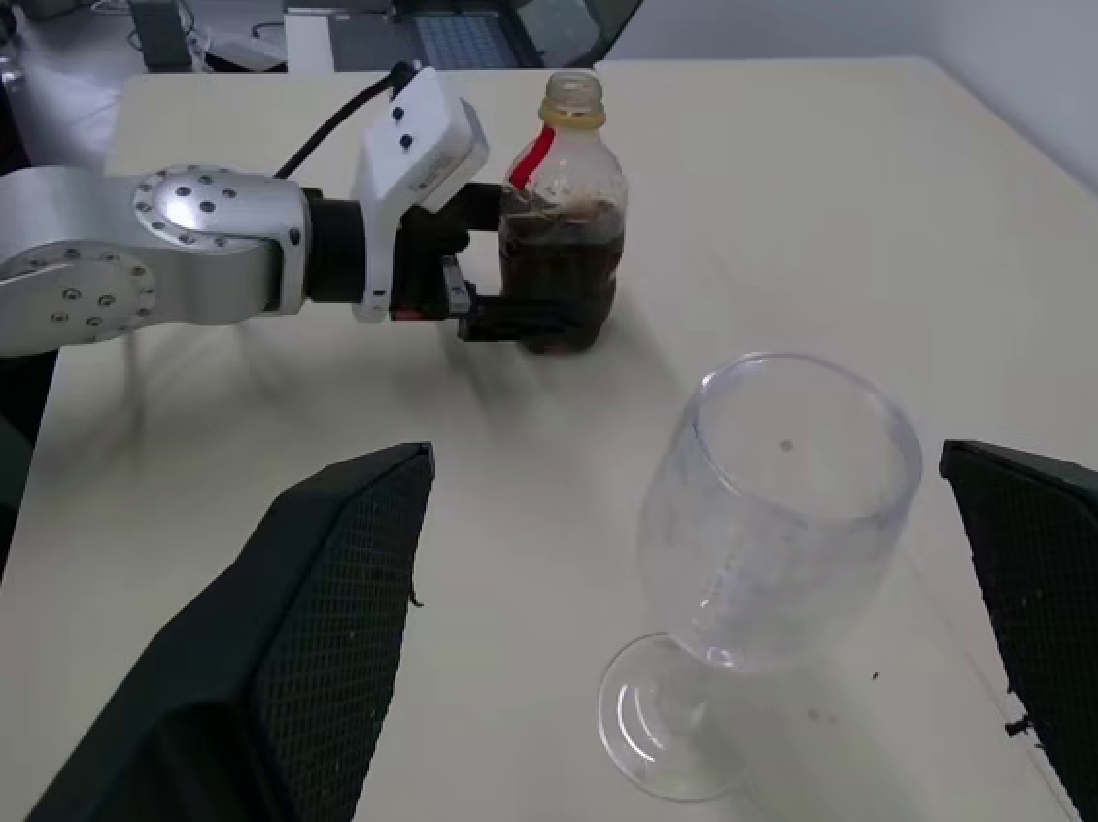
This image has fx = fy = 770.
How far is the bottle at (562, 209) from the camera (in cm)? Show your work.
Physical size ≈ 14.7 cm
Edge pixels: (551, 352), (574, 71)
Apparent size = √((574 - 551)² + (352 - 71)²) = 282 px
Depth = focal length · physical size / apparent size = 770 · 14.7 / 282 = 40.1 cm
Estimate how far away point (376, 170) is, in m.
0.333
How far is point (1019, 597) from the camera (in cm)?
8.5
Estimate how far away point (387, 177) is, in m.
0.325
